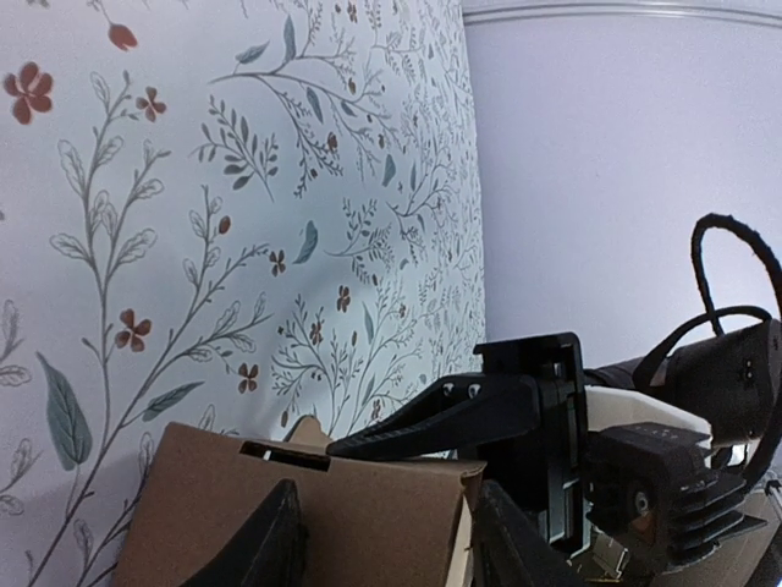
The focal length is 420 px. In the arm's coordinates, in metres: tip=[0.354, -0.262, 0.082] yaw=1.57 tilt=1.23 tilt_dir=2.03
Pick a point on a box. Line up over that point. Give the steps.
Box: at (389, 525)
Spot straight below the gripper: (388, 502)
Gap right in the picture ≈ -0.005 m
Gap up in the picture ≈ -0.004 m
Picture right, in the arm's axes = (cos(yaw), sin(yaw)) = (cos(1.57), sin(1.57)) = (0.001, 1.000)
Picture up, in the arm's axes = (-sin(yaw), cos(yaw)) = (-1.000, 0.001)
Move = gap right × picture right + gap up × picture up = -0.005 × (0.001, 1.000) + (-0.004) × (-1.000, 0.001) = (0.004, -0.005) m
New position = tip + move = (0.354, -0.262) + (0.004, -0.005) = (0.358, -0.267) m
Length of the move = √(0.004² + (-0.005)²) = 0.006 m
Lined up already (within 0.02 m)? 0.006 < 0.02, so yes
